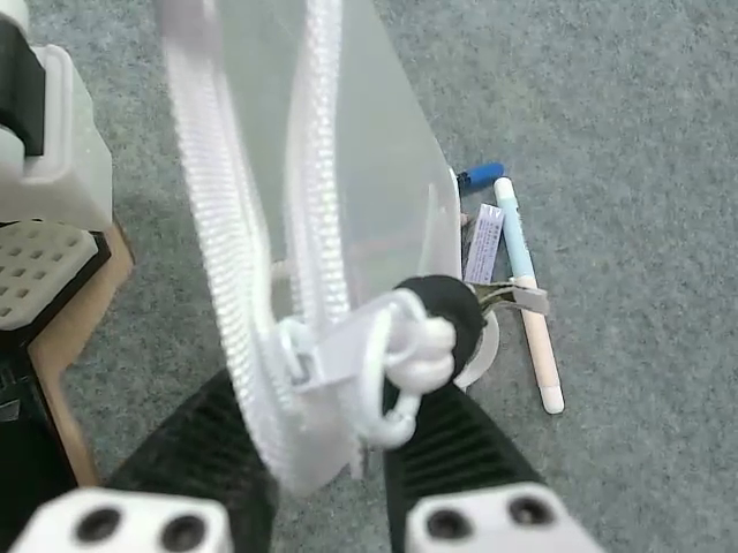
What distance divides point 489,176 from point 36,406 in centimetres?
26.9

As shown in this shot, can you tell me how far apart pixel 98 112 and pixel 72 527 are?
26.9 centimetres

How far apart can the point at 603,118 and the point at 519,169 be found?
79 millimetres

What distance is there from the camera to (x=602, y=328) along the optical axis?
320mm

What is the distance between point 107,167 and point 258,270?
0.183m

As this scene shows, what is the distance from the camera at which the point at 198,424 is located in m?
0.092

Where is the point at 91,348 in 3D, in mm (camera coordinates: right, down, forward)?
(-132, 37, 258)

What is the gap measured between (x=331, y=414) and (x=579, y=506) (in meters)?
0.257

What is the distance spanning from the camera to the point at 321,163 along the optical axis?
0.292 ft

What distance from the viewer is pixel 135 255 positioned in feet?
0.893

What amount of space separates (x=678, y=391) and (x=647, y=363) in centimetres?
2.5

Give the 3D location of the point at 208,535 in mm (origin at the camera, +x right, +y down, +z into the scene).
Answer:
(-20, 35, 70)

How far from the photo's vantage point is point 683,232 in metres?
0.350

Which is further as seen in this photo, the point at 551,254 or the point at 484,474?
the point at 551,254

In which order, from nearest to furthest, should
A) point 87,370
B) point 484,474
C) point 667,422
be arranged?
point 484,474
point 87,370
point 667,422

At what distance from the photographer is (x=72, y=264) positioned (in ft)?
0.819

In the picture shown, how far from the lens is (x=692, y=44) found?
392 mm

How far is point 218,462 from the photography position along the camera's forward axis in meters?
0.087

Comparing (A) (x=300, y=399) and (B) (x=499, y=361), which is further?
(B) (x=499, y=361)

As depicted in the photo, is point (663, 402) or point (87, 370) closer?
point (87, 370)

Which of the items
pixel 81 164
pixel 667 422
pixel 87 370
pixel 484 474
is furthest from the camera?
pixel 667 422

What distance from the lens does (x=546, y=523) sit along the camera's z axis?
7.4 cm

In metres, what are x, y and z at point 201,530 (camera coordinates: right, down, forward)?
(-0.022, 0.035, 0.071)
